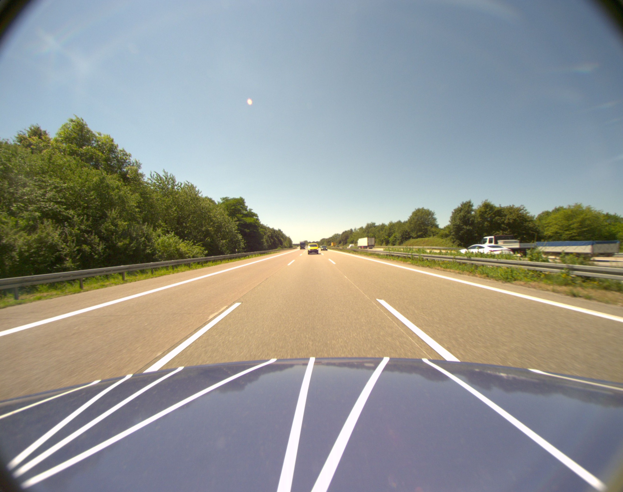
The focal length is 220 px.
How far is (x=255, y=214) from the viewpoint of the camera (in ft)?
174

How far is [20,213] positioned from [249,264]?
13398mm

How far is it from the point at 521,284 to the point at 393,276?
4.56 meters

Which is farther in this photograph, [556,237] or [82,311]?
[556,237]

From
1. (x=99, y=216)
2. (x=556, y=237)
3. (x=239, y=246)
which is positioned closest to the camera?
(x=99, y=216)

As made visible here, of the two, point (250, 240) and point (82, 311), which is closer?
point (82, 311)

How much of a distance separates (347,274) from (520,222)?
5856 cm

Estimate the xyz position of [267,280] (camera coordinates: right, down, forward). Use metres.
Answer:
(-2.18, 1.55, 10.48)

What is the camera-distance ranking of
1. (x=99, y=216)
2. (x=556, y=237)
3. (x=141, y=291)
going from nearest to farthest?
(x=141, y=291)
(x=99, y=216)
(x=556, y=237)

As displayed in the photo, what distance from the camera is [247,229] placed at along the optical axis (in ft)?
158

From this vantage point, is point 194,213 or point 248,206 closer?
point 194,213

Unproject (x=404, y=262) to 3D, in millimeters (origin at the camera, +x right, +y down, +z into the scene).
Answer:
(7326, 1165, 17504)

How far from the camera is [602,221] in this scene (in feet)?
139

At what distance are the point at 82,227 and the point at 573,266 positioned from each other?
24.9 metres

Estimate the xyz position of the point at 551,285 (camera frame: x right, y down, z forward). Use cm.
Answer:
(788, 121, 721)

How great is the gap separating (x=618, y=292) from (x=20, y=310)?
1706 centimetres

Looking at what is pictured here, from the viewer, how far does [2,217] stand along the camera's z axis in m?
11.9

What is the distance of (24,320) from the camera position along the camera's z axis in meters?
5.47

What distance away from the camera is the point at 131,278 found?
13.8 meters

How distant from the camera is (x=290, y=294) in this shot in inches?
297

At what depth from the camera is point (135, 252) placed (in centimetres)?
1733

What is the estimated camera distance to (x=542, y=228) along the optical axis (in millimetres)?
48443

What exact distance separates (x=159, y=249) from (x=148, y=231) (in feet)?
5.81
